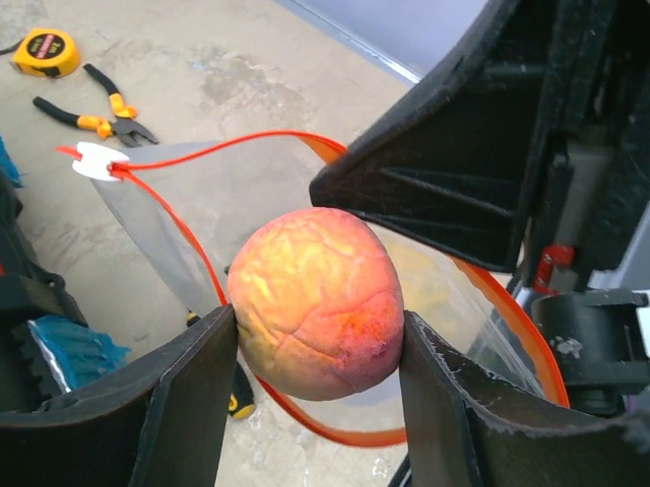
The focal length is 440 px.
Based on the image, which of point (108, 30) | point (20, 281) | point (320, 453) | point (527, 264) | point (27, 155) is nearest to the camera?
point (527, 264)

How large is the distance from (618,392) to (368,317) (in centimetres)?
25.6

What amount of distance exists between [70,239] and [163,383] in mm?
416

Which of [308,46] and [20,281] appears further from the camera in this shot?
[308,46]

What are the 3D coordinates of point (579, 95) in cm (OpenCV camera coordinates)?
(5.8, -3.3, 9.6)

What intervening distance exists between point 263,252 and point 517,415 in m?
0.09

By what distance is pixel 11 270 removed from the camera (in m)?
0.29

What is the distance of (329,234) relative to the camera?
13.5 centimetres

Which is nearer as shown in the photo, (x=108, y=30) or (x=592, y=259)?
(x=592, y=259)

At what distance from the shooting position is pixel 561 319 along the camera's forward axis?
31.0 centimetres

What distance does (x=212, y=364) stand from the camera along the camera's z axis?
11.5 centimetres

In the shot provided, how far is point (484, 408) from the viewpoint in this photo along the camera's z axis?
69 millimetres

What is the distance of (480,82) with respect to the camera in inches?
4.41

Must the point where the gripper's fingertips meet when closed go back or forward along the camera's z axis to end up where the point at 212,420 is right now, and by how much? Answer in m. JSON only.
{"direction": "back", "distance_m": 0.034}

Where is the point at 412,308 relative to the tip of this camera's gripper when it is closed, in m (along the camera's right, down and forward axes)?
(0.092, 0.042, 0.296)

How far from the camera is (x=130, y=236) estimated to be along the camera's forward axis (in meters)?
0.43

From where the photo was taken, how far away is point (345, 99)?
0.54 meters

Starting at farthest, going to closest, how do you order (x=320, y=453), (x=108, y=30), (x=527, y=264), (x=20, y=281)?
(x=108, y=30) → (x=320, y=453) → (x=20, y=281) → (x=527, y=264)

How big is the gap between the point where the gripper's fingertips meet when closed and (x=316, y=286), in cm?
2.5

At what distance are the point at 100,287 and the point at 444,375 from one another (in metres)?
0.41

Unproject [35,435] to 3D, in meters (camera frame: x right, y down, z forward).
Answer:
(-0.032, 0.021, 0.049)

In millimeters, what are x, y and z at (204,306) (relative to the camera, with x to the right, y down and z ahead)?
(-112, 59, 412)

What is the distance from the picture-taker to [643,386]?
275 mm

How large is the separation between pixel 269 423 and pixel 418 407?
1.014 feet

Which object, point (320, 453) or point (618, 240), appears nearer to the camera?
point (618, 240)

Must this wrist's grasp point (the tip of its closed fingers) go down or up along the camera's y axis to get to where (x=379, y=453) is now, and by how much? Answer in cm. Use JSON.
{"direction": "down", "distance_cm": 16.2}

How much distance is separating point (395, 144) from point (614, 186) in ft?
0.21
